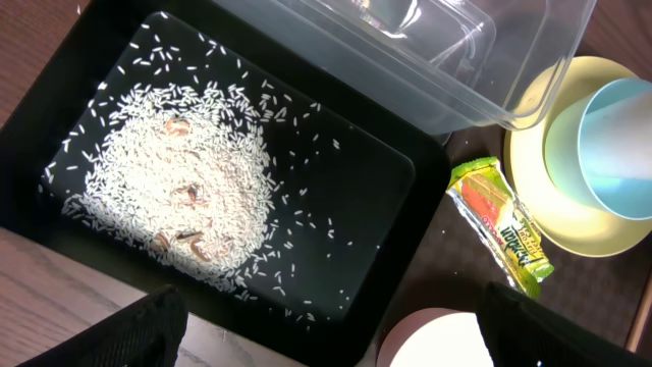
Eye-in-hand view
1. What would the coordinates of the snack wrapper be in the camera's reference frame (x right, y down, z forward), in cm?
(14.5, 1.9, 29.6)
